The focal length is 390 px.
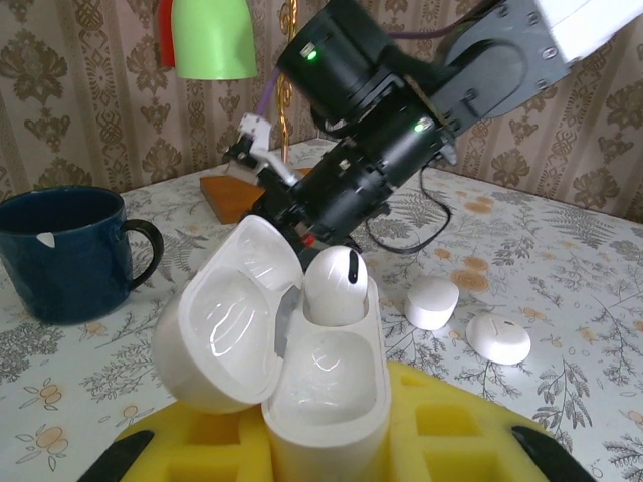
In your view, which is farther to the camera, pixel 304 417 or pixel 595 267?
pixel 595 267

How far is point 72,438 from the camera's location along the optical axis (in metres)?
0.229

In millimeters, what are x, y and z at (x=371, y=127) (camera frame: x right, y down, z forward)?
(32, -80, 273)

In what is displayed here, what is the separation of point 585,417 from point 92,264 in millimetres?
373

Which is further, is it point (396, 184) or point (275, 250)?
point (396, 184)

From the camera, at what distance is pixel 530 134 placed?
68.4cm

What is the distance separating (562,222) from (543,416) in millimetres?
391

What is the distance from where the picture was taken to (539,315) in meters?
0.371

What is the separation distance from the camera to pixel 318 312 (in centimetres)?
8.2

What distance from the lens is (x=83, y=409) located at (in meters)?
0.246

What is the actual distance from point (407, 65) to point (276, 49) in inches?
21.22

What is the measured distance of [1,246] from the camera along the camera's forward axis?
0.270 m

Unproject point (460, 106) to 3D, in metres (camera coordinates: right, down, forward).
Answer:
(0.084, -0.084, 0.241)

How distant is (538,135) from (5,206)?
0.743 meters

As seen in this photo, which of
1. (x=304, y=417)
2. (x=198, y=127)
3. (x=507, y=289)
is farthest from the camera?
(x=198, y=127)

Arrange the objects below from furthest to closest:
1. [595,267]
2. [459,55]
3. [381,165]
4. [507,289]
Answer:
[595,267] > [507,289] > [381,165] > [459,55]

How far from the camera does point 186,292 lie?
59 mm

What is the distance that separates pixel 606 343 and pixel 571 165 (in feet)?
1.409

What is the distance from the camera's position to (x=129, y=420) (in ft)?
0.794

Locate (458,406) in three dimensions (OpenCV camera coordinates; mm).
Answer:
(23, 29, 68)

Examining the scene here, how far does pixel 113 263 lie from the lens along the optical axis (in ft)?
1.004

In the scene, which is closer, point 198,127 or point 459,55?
point 459,55

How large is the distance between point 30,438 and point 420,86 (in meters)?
0.318
